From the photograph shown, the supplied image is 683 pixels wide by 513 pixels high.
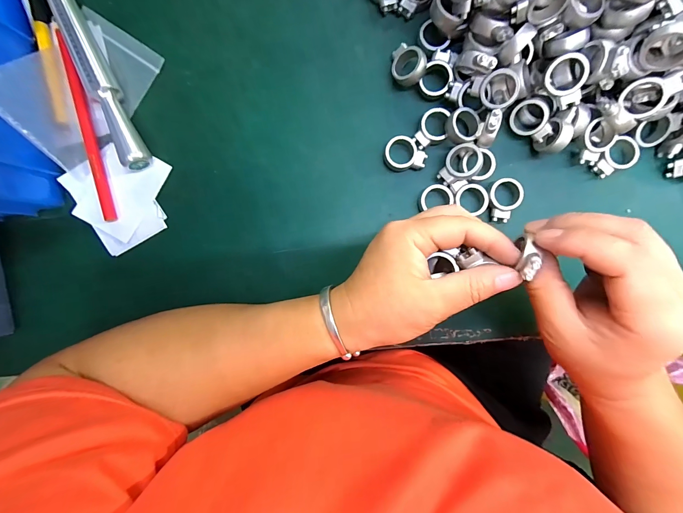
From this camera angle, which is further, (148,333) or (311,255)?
(311,255)

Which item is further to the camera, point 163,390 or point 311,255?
point 311,255

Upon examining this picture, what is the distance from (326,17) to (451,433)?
32.6 centimetres

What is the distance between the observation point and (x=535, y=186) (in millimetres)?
255

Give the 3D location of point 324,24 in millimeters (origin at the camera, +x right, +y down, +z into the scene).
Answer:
(-14, -190, 250)

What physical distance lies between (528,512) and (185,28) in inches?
16.17

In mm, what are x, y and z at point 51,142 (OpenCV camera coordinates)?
(-224, -88, 236)

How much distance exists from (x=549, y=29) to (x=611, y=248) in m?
0.172

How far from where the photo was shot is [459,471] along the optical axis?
180mm

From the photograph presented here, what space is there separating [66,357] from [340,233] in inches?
7.93

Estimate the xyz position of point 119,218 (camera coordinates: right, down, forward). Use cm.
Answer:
(-18.5, -3.2, 25.5)

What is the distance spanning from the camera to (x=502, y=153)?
24.6 cm

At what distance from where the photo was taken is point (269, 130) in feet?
0.832

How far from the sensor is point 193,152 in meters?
0.256

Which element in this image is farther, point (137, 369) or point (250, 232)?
point (250, 232)

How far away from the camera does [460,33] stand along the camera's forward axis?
0.769 feet

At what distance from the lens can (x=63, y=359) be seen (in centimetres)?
19.2

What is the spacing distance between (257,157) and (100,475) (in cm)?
21.8

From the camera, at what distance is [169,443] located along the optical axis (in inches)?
6.73

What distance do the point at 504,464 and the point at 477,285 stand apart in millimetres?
115

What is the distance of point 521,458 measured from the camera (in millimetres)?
196
